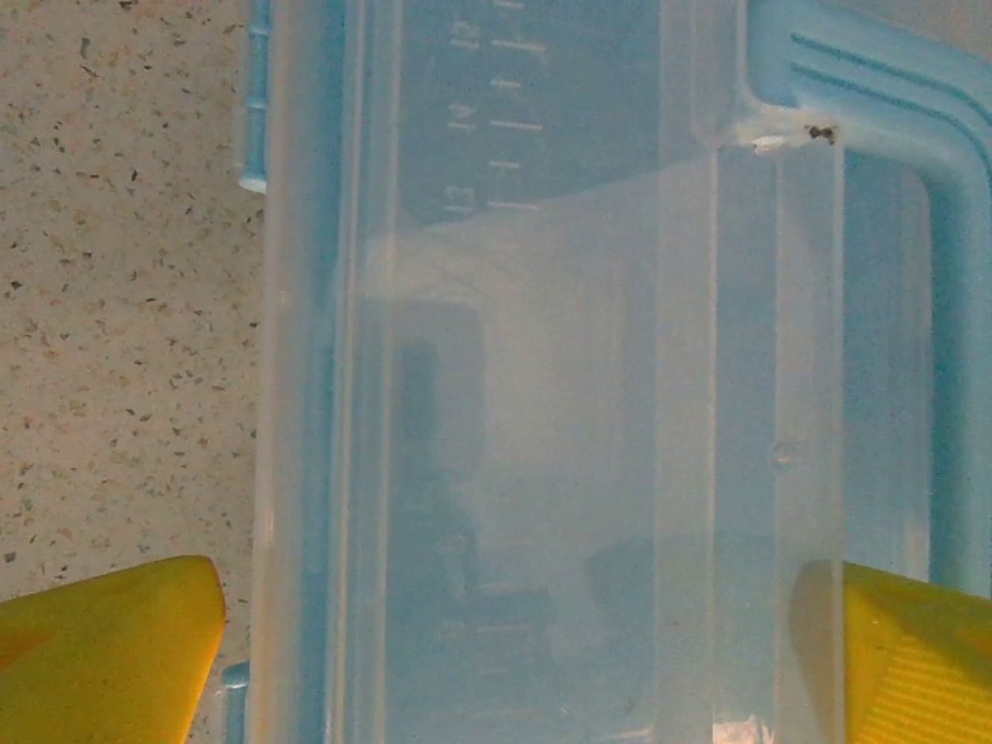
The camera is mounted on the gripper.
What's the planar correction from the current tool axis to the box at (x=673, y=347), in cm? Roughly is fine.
Right: 2 cm; up: 4 cm
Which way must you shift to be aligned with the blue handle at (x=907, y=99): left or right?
Right
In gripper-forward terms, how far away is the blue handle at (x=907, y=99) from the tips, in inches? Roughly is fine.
About 1 in
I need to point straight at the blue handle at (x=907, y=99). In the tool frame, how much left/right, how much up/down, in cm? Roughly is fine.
Right: 6 cm; up: 7 cm
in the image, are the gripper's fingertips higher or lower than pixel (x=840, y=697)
Higher
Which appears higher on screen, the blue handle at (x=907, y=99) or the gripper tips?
The blue handle at (x=907, y=99)
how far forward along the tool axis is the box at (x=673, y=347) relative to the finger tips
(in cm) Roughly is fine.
About 1 cm
